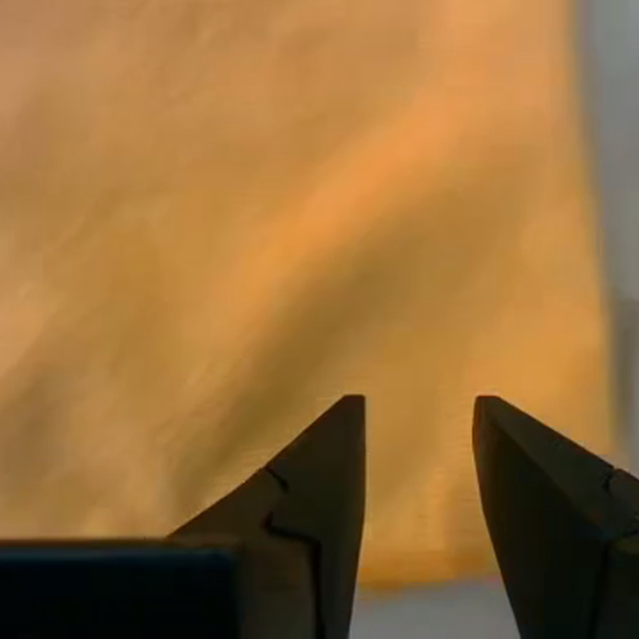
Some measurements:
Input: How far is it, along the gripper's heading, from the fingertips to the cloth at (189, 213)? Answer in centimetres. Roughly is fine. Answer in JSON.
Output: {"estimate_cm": 5}
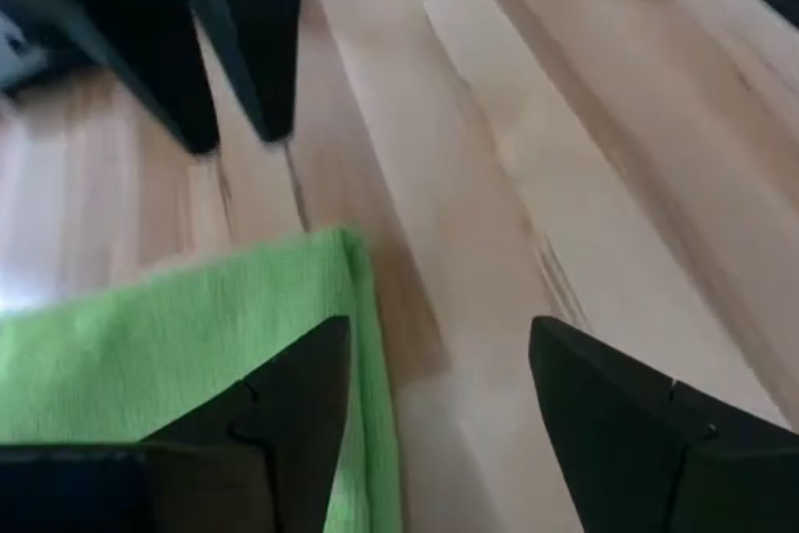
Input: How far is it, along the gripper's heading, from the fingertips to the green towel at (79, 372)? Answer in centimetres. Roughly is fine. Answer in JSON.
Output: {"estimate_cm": 9}
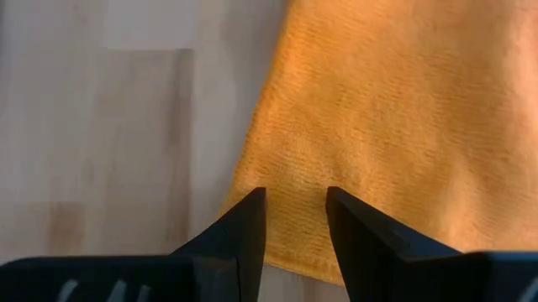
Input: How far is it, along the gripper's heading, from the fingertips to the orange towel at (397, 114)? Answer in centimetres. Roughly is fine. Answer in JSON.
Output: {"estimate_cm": 2}
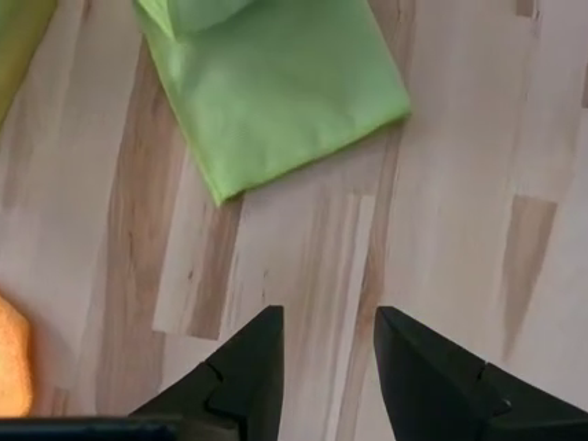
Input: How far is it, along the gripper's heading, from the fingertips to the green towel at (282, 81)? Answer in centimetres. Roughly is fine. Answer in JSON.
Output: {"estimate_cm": 23}
